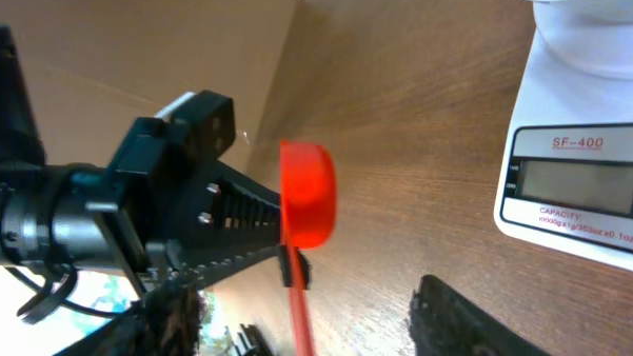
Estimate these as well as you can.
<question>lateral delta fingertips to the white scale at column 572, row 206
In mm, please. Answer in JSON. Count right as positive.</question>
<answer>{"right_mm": 127}</answer>
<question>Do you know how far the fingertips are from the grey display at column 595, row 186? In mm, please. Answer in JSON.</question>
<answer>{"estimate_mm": 149}</answer>
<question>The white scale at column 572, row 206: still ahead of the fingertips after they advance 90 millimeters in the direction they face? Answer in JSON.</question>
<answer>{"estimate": false}</answer>
